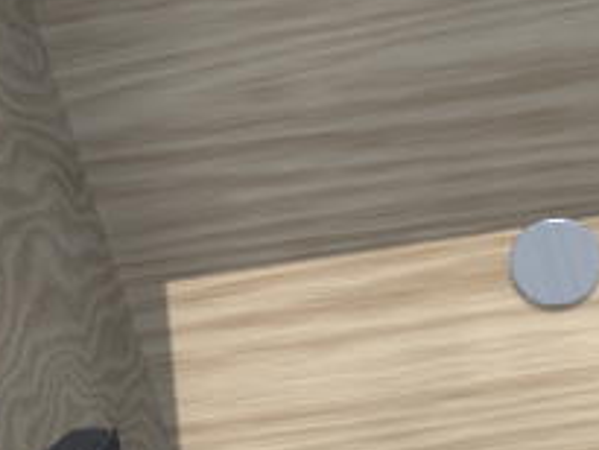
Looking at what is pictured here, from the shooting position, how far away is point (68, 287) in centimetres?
20.6

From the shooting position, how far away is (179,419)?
0.788 feet

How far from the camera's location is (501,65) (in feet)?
0.634

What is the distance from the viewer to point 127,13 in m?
0.207

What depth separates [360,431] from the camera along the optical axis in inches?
9.11

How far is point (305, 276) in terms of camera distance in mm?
220
